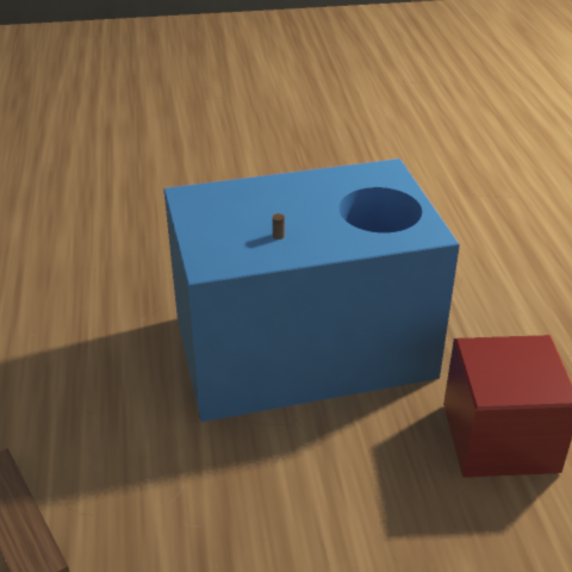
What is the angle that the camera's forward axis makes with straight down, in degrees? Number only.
52
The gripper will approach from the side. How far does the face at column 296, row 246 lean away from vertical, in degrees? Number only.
90
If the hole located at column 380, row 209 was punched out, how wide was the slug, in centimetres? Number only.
3.7
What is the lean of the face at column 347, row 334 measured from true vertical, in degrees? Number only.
0
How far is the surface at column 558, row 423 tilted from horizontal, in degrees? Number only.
90
